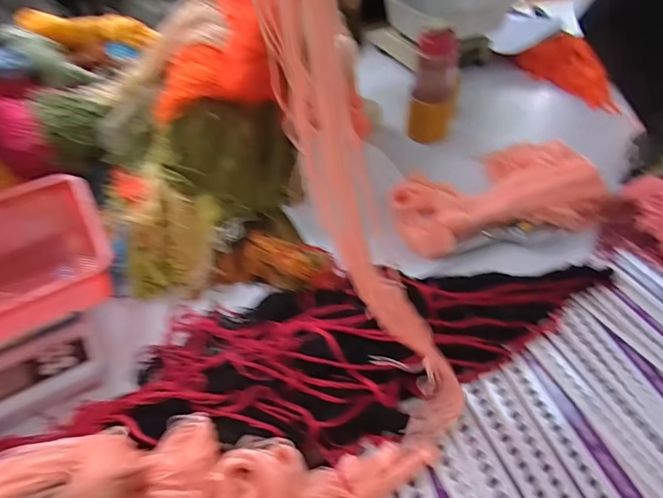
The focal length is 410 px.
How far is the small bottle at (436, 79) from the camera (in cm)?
72.2
